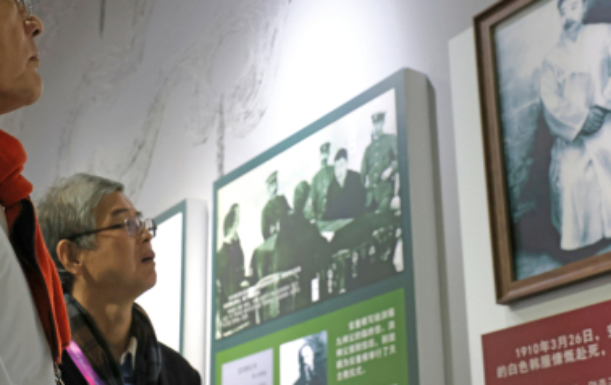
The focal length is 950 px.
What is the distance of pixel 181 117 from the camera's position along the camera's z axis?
4.24 meters

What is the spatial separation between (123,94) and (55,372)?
349cm

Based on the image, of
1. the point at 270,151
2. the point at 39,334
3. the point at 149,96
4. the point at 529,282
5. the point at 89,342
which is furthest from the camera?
the point at 149,96

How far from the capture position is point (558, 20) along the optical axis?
2424 millimetres

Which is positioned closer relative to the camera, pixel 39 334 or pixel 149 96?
pixel 39 334

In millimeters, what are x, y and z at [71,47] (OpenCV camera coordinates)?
(-1402, -868, 5616)

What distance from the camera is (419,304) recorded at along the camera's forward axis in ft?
8.64

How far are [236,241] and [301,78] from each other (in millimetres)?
654

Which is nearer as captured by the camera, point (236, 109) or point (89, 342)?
point (89, 342)

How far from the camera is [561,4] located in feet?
7.96

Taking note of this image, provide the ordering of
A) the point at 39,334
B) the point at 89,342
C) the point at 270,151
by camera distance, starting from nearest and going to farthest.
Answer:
the point at 39,334 → the point at 89,342 → the point at 270,151

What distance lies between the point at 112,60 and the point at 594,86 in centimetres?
326

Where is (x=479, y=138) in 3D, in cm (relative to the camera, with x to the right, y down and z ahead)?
(47, -15, 259)

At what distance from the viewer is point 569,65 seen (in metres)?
2.37

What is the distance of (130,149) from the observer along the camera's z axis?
4.62 metres

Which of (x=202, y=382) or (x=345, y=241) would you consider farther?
(x=202, y=382)

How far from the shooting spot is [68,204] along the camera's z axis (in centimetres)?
330

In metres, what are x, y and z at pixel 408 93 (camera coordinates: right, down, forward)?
(0.31, -0.30, 2.86)

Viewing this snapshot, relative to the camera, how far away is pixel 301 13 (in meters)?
3.59

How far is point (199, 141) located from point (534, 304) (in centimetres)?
207

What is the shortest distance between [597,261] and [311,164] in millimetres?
1236

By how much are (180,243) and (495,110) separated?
68.4 inches

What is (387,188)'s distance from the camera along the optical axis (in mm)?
2835
